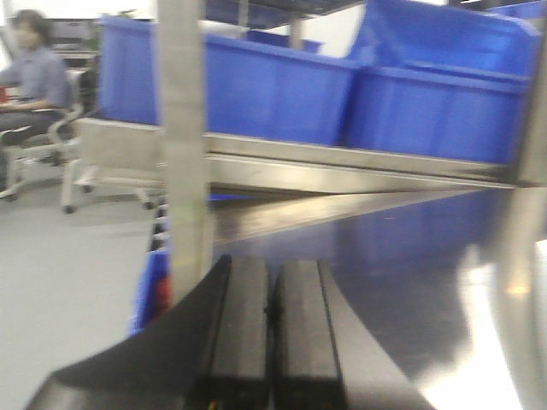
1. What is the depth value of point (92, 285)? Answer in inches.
It's about 68.6 in away.
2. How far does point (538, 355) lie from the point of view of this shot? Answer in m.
Somewhere near 0.312 m.
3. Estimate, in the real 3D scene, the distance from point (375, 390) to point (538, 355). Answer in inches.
Straight line: 12.7 in.
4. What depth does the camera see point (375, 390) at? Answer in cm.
Estimated at 6.5 cm.
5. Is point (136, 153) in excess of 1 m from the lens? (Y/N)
N.
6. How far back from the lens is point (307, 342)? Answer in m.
Its depth is about 0.080 m.
